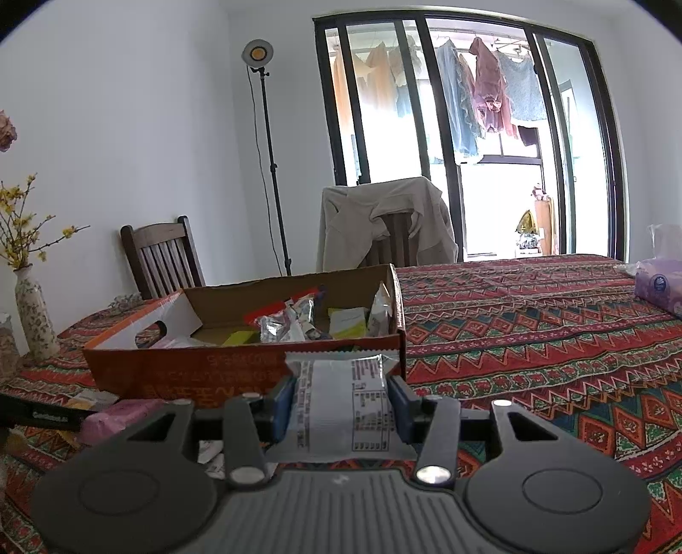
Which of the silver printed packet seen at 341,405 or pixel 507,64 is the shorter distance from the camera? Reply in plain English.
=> The silver printed packet seen at 341,405.
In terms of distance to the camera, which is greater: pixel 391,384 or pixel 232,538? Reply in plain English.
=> Pixel 391,384 is further away.
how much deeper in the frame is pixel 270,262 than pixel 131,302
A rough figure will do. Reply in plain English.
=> by 1288 mm
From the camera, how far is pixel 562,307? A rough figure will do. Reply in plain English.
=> About 367 mm from the camera.
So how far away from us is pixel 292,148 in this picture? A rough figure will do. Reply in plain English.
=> Pixel 292,148 sits about 1806 mm away.
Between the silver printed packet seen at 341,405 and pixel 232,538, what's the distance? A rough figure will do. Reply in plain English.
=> I'd say 80 mm.
